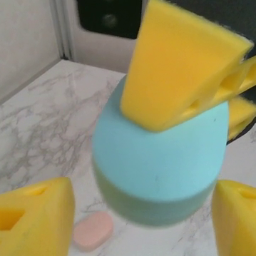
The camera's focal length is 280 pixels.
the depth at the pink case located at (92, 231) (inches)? Estimated at 15.9 inches.
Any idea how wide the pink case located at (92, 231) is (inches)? About 2.5 inches, judging by the image.
